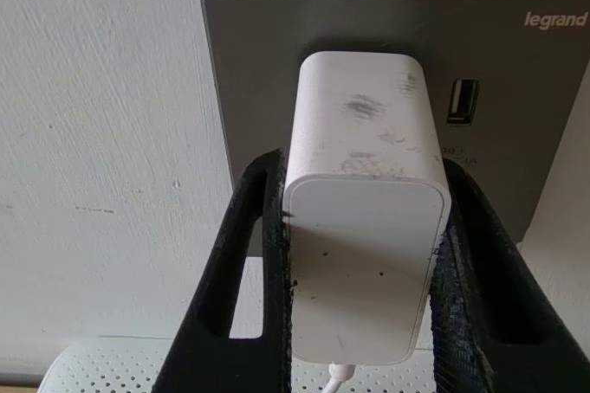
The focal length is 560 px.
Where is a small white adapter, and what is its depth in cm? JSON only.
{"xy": [367, 193], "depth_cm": 10.2}
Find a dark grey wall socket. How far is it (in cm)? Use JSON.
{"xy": [498, 35], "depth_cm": 12.5}
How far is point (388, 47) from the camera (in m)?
0.129
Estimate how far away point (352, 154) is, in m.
0.104
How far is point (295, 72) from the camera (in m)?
0.136
